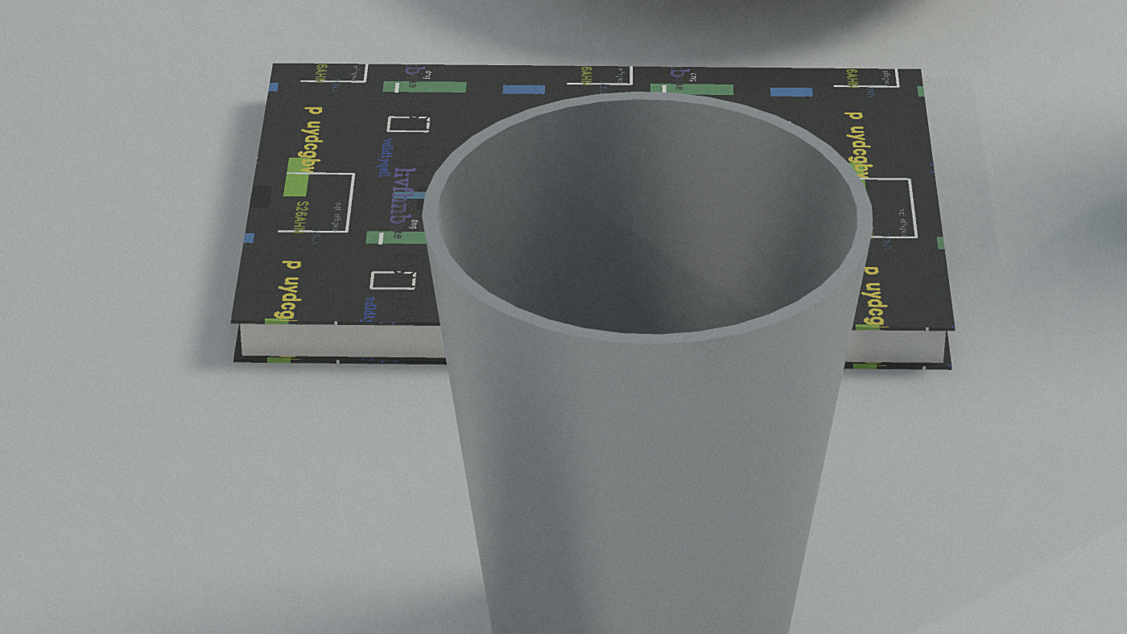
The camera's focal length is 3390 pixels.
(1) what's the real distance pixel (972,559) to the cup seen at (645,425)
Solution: 14.1cm
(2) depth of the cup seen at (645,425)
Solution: 64.5cm
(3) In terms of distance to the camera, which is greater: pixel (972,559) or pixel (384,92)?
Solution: Pixel (384,92)
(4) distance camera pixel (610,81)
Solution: 89.8cm
